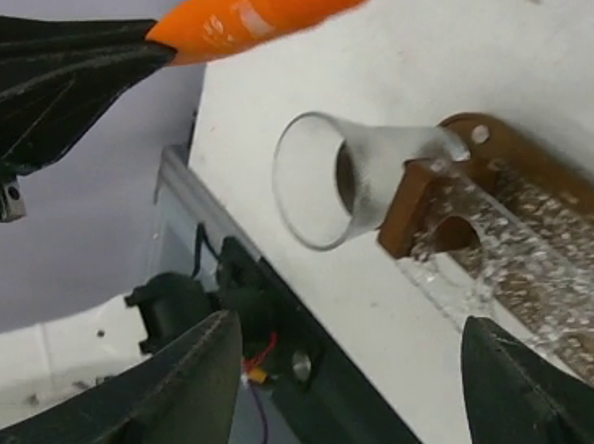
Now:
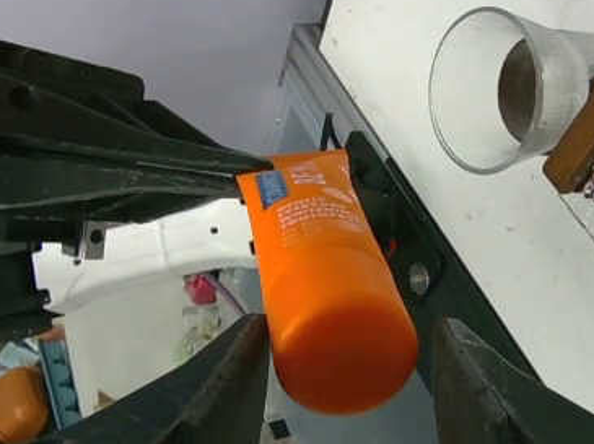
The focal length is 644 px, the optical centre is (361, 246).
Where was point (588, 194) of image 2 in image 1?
[415, 257]
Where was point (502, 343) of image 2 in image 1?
[382, 413]
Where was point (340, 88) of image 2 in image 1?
[211, 199]
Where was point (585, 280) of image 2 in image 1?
[441, 340]
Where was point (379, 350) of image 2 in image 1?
moved
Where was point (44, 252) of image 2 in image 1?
out of view
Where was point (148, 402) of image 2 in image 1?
on the gripper
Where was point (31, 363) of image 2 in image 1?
out of view
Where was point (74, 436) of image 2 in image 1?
on the gripper
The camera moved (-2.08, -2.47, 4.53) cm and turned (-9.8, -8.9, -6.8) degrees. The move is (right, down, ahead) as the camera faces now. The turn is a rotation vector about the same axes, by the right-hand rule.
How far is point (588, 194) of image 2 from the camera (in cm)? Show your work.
In image 1: (415, 257)
Lens distortion: small
With the camera's turn undone = (415, 257) rotated by (9.8, 8.9, 6.8) degrees = (524, 158)
Shift in x = 524 − 588 = -64 px
Pixels from centre = 524 − 361 = 163 px
Depth = (focal length × move right − pixels from centre × move ahead) / shift = (644 × (-2.08) − 163 × 4.53) / (-64) = (-1339.52 − 738.39) / (-64) = -2077.91 / (-64) = 32.5 cm
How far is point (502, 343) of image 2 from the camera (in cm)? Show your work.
In image 1: (382, 413)
Lens distortion: small
With the camera's turn undone = (382, 413) rotated by (9.8, 8.9, 6.8) degrees = (468, 308)
Shift in y = 308 − 343 = -35 px
Pixels from centre = 308 − 246 = 62 px
Depth = (focal length × move down − pixels from centre × move ahead) / shift = (644 × (-2.47) − 62 × 4.53) / (-35) = (-1590.68 − 280.86) / (-35) = -1871.54 / (-35) = 53.5 cm
